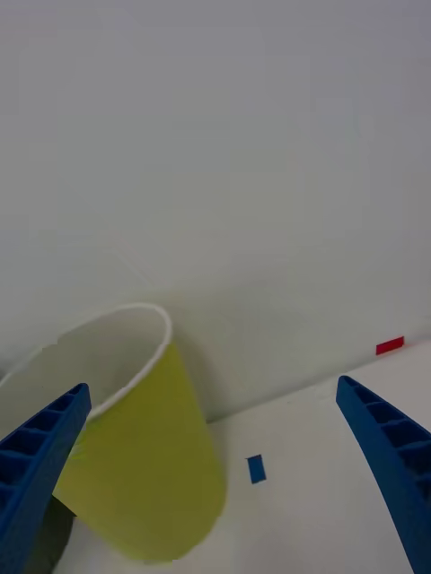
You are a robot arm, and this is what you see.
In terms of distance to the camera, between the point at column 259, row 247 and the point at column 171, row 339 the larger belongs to the point at column 259, row 247.
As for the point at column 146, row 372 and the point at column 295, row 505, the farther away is the point at column 295, row 505.
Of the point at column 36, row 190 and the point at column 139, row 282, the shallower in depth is the point at column 36, row 190.
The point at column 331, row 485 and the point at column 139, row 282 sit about 0.318 m from each other.
